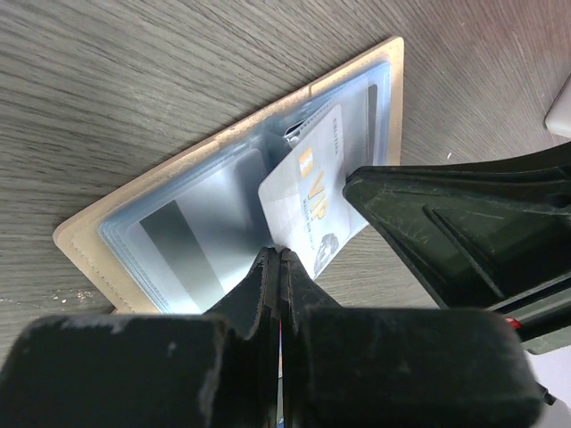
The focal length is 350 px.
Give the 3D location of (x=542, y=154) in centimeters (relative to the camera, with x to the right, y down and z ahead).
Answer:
(11.0, -2.6, 14.9)

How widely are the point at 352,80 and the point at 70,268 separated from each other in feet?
0.415

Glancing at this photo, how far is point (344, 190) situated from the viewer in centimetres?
15.9

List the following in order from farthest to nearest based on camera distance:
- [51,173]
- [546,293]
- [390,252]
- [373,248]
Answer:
[390,252]
[373,248]
[546,293]
[51,173]

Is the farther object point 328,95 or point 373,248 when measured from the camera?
point 373,248

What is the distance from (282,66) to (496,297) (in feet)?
0.416

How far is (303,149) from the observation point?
13.1 centimetres

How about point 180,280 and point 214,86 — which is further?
point 180,280

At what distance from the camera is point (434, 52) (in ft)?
0.613

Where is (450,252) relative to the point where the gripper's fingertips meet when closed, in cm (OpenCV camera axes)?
(7.6, -0.2, 0.5)

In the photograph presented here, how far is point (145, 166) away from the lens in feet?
0.364

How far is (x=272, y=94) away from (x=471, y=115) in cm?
19.0

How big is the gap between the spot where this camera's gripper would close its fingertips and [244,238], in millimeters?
17

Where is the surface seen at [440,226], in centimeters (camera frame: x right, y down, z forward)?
(6.5, 0.4, 14.8)

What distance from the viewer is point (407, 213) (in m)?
0.152

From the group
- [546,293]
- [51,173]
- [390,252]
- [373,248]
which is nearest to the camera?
[51,173]

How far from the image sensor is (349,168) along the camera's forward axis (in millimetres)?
166

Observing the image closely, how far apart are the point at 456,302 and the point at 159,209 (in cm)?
13.3

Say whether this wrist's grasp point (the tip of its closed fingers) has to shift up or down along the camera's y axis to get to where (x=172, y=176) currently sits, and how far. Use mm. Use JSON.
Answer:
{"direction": "up", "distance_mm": 32}

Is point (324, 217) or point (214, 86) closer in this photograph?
point (214, 86)

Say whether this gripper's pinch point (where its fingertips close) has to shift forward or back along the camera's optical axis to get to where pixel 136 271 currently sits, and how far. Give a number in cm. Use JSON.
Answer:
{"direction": "back", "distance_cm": 2.6}

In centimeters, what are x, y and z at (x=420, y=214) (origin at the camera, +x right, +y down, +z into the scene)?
(5.8, -0.1, 15.0)

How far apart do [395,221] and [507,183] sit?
0.150 ft

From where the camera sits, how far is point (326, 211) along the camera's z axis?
0.536 feet

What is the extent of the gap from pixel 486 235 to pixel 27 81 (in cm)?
16.3

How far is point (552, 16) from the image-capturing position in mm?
269

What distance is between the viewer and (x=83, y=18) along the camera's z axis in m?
0.083
